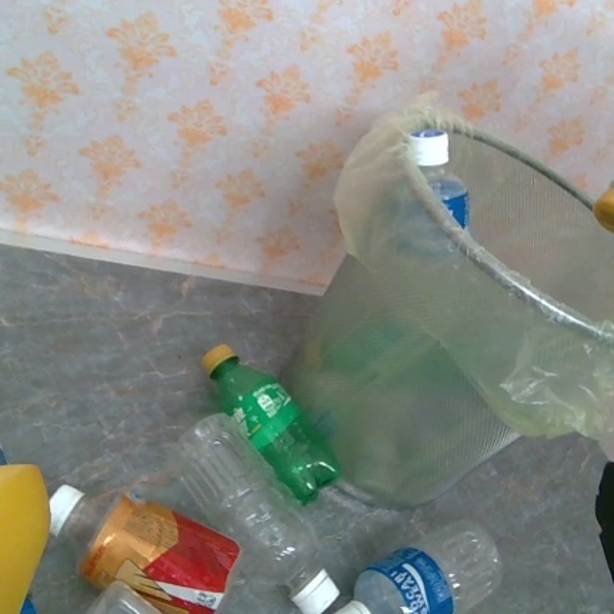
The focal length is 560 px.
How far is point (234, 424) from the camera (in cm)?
45.0
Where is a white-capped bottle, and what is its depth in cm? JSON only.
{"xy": [430, 581], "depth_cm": 41.9}
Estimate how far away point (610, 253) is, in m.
0.515
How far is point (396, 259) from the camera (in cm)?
39.4
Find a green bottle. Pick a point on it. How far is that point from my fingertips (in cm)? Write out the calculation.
Where the fingertips would meet: pixel (318, 491), depth ≈ 9.4 cm
Green bottle: pixel (256, 400), depth ≈ 48.1 cm
Ahead = object depth − fingertip depth = 48.1 − 9.4 = 38.7 cm
Right of the fingertips ≈ -4.8 cm
Down from the fingertips ≈ 6.5 cm
Total distance = √(ahead² + right² + down²) = √(38.7² + (-4.8)² + 6.5²) = 39.5 cm
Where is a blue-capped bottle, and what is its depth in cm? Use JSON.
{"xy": [430, 143], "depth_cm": 41.0}
